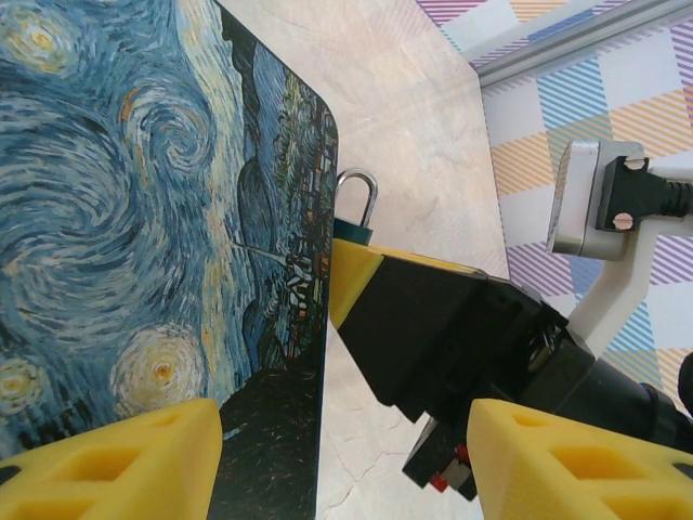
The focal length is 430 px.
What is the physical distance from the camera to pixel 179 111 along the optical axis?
0.112 metres

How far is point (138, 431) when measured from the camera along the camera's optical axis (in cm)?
7.4

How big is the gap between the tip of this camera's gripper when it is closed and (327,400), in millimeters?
173

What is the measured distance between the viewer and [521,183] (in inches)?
27.64

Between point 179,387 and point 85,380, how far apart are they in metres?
0.021

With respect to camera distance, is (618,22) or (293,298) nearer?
(293,298)

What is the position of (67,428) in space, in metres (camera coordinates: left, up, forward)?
(0.052, -0.032, 0.081)

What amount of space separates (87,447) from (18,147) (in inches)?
2.27

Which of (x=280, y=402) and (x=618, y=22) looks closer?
(x=280, y=402)

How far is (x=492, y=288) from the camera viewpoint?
14.7 centimetres

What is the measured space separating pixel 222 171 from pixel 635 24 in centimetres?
72.2

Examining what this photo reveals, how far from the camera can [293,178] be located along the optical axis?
0.147 metres

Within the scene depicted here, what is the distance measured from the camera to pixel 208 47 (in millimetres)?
124

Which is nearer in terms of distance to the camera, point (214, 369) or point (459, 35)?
point (214, 369)

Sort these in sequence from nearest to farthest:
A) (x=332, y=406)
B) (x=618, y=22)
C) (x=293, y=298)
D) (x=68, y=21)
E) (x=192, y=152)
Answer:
1. (x=68, y=21)
2. (x=192, y=152)
3. (x=293, y=298)
4. (x=332, y=406)
5. (x=618, y=22)

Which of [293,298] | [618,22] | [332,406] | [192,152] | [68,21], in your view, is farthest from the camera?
[618,22]

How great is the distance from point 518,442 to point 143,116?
0.351 ft

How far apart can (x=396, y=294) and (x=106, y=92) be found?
0.352 feet

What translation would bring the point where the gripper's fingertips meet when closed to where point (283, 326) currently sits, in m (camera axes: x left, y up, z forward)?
(0.018, 0.015, 0.039)

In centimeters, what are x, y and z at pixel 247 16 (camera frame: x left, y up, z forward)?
(5.6, 14.8, 25.6)

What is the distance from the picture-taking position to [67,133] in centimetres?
8.8

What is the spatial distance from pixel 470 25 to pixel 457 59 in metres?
0.049

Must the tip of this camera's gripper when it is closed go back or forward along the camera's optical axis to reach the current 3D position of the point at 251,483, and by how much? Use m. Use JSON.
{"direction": "forward", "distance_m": 0.020}

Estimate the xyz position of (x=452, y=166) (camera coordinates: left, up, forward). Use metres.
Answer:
(-0.134, 0.114, 0.508)

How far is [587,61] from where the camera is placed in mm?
649

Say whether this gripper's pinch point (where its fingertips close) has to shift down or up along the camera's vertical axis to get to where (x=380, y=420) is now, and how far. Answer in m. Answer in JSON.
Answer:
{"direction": "down", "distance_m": 0.078}

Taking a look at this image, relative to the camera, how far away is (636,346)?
1.968ft
